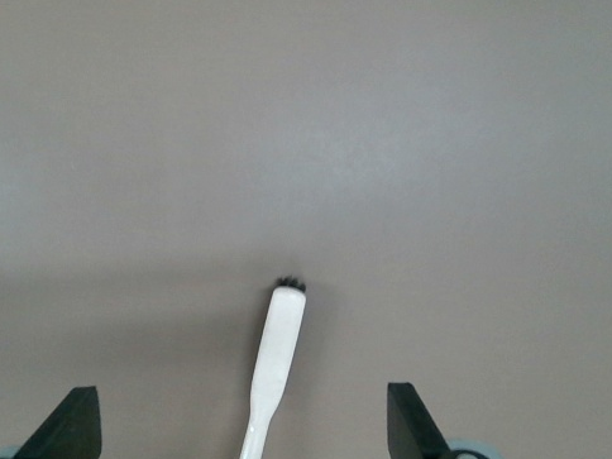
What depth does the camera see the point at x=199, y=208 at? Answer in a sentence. The depth is 0.593 m.
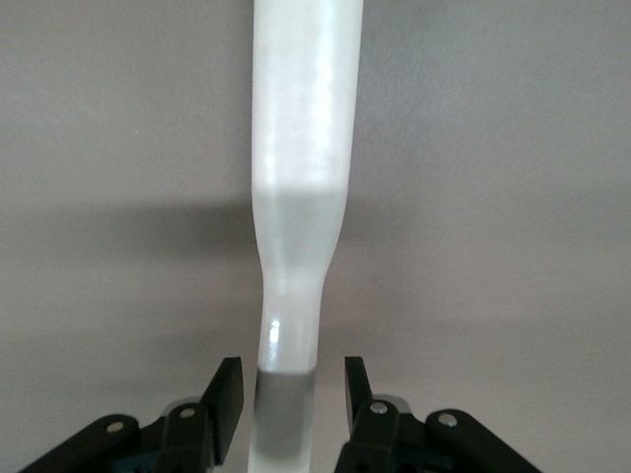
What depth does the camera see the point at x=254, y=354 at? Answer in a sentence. The depth is 0.215 m.
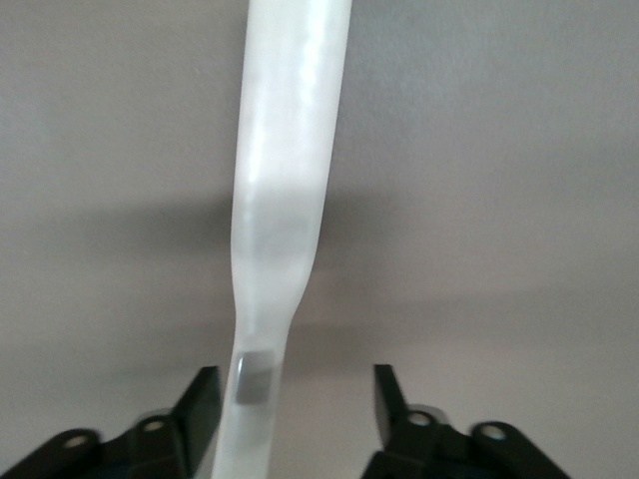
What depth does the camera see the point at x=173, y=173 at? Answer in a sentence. The depth is 0.207 m.
